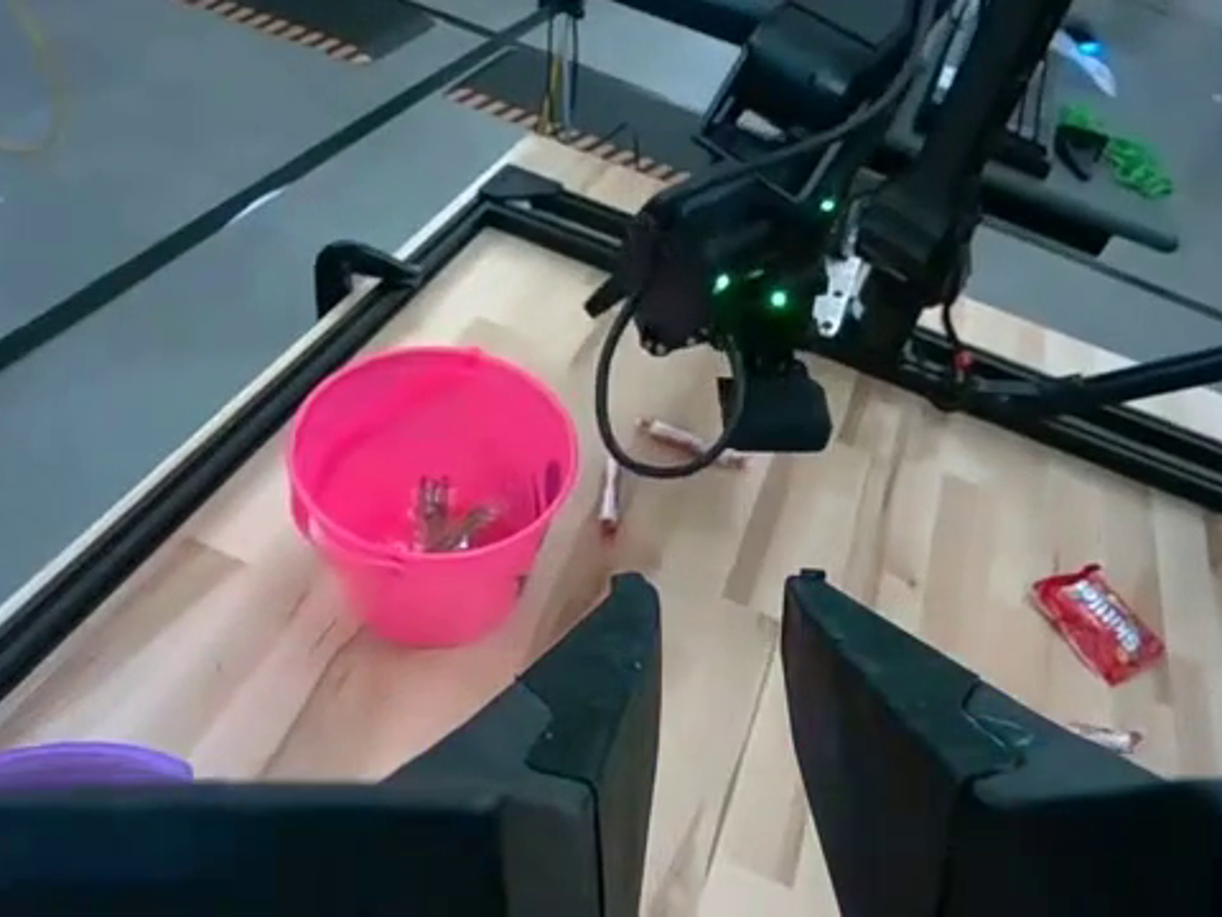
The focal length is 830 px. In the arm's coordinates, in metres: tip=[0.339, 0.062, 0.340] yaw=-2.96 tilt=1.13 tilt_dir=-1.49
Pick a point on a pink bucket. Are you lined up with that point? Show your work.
Pink bucket: pixel (434, 485)
Spot straight below the gripper: below the picture
Error right in the picture ~ -0.086 m
Error up in the picture ~ 0.294 m
Picture right, in the arm's axes = (cos(yaw), sin(yaw)) = (cos(-2.96), sin(-2.96)) = (-0.984, -0.181)
Picture up, in the arm's axes = (-sin(yaw), cos(yaw)) = (0.181, -0.984)
Move = error right * picture right + error up * picture up = -0.086 * (-0.984, -0.181) + 0.294 * (0.181, -0.984) = (0.138, -0.274) m
Goal = tip + move = (0.339, 0.062) + (0.138, -0.274) = (0.477, -0.212) m
Distance to move = sqrt(0.138**2 + (-0.274)**2) = 0.307 m
Lined up (within 0.02 m)? 0.307 >= 0.02, so no
